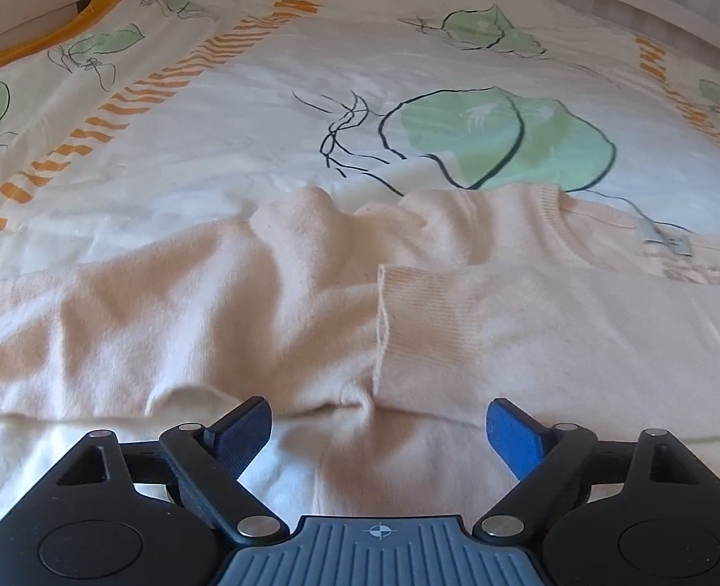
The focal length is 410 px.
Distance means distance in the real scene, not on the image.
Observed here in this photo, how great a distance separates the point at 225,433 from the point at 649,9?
4.123ft

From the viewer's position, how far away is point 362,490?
131mm

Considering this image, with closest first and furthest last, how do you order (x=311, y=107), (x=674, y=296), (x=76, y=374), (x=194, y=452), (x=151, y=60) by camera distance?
(x=194, y=452)
(x=76, y=374)
(x=674, y=296)
(x=311, y=107)
(x=151, y=60)

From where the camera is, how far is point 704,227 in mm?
253

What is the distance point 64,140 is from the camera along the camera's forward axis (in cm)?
34.5

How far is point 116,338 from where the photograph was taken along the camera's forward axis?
0.547ft

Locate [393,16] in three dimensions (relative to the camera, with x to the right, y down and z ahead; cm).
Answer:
(6.4, -58.4, 72.7)

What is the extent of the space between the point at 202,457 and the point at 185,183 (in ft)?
0.777

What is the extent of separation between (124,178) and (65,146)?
15.2cm

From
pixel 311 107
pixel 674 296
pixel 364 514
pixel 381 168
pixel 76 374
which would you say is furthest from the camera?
pixel 311 107

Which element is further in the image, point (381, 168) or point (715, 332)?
point (381, 168)

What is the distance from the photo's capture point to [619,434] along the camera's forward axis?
139mm

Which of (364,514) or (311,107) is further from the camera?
(311,107)

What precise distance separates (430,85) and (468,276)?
0.339 metres

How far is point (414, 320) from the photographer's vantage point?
0.180 meters

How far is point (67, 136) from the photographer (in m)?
0.351

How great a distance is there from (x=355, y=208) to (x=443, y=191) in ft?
0.195

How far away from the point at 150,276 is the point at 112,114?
33.7cm

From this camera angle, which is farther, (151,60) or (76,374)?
(151,60)

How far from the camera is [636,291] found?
0.635 feet

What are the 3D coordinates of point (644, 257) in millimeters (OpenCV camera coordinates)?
(184, -25, 221)

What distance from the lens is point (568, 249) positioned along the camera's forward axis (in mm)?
224

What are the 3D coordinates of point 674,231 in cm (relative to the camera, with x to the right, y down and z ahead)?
(23.5, -4.9, 24.1)
